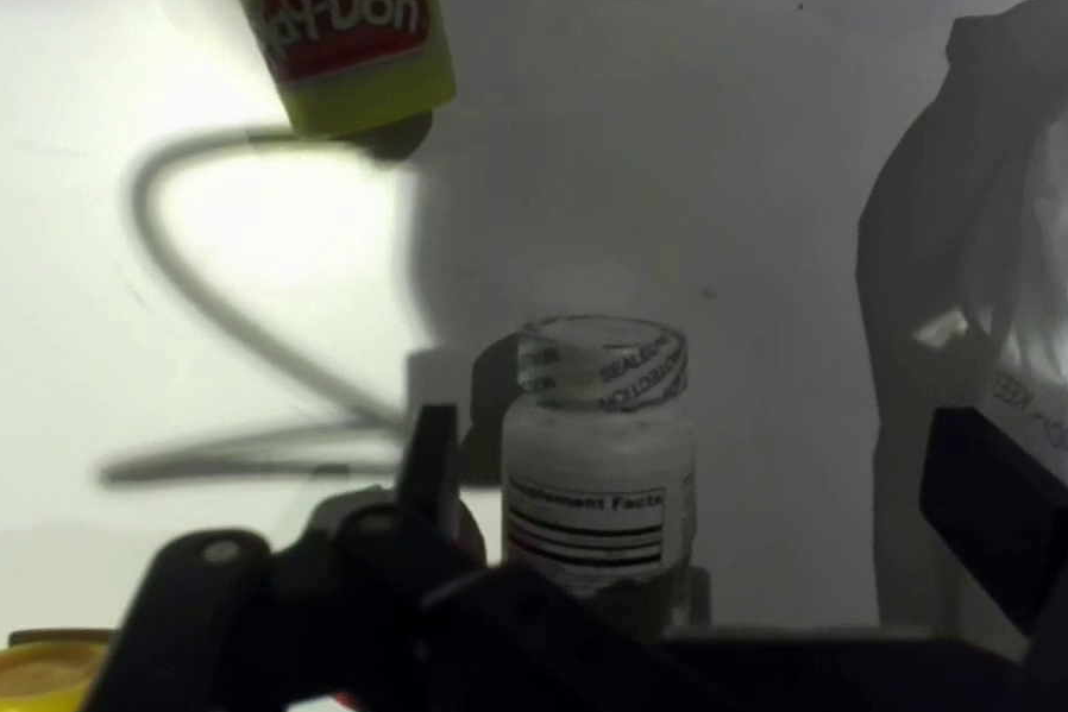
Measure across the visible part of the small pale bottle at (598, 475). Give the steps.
True size ≈ 4.3 cm
Opposite edges: (501, 475), (695, 475)
Size in pixels = 695 - 501 = 194 px
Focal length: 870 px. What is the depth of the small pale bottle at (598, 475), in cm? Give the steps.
Depth = focal length × true size / size in pixels = 870 × 4.3 / 194 = 19.3 cm
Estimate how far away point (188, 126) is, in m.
0.212
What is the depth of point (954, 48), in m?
0.221
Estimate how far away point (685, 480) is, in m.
0.195
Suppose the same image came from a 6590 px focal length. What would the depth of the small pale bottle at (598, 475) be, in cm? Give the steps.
Depth = focal length × true size / size in pixels = 6590 × 4.3 / 194 = 146.1 cm
